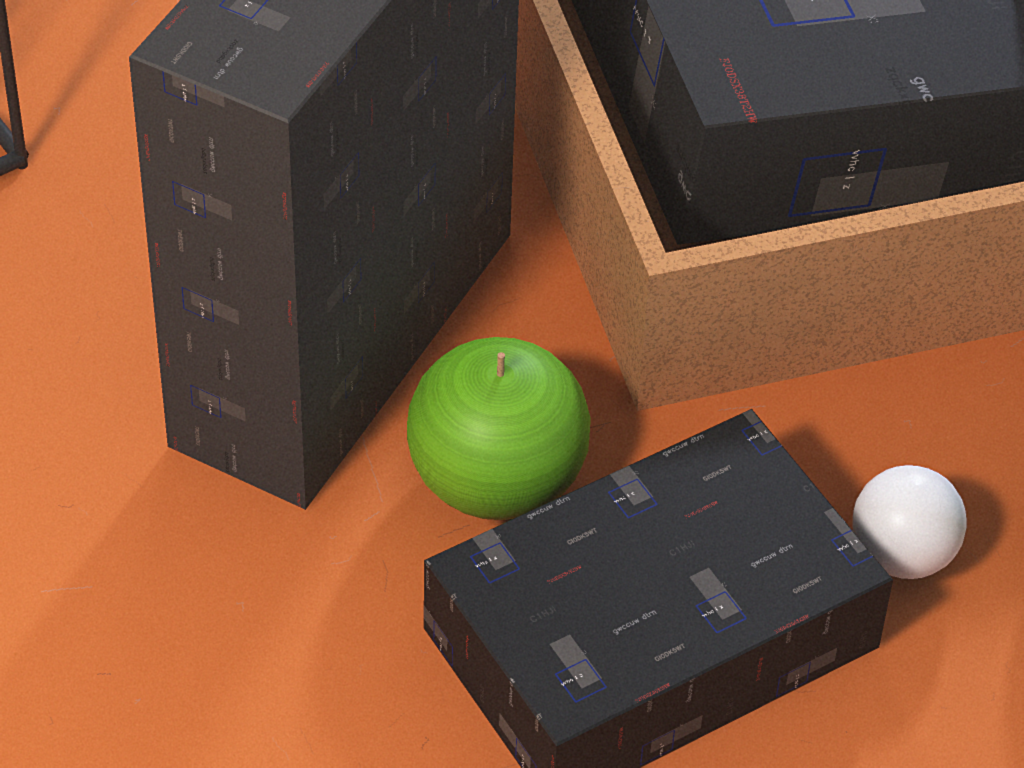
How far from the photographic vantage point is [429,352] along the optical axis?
113.7 centimetres

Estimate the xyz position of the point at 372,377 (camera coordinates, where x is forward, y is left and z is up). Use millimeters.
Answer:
(1096, 50, 2)

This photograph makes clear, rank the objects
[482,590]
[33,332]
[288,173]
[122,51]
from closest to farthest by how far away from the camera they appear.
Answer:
1. [288,173]
2. [482,590]
3. [33,332]
4. [122,51]

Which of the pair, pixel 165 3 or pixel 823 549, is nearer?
pixel 823 549

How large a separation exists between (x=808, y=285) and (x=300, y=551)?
206mm

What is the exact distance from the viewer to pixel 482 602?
101.3 cm

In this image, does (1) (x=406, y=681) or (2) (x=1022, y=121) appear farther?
(2) (x=1022, y=121)

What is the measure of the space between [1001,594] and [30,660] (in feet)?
1.117

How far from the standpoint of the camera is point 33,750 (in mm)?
1021

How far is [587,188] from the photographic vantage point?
112.7cm

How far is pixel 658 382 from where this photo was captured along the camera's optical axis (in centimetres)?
111.2

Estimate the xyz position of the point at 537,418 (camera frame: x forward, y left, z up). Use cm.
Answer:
(104.7, -0.9, -1.2)

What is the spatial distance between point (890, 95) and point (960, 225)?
0.064 m

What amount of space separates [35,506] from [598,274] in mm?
226

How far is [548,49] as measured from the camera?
45.03 inches

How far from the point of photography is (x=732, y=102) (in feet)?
3.652

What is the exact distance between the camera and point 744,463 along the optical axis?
105.4 cm

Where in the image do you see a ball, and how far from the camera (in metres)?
[910,521], 1.047 metres
